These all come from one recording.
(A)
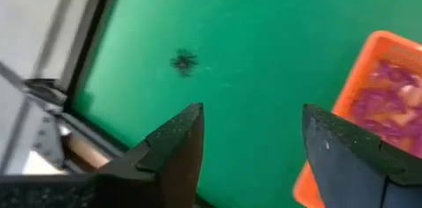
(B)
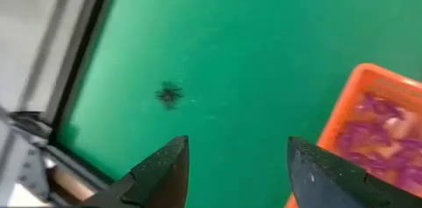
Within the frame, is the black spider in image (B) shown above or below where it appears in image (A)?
below
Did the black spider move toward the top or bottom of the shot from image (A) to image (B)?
bottom
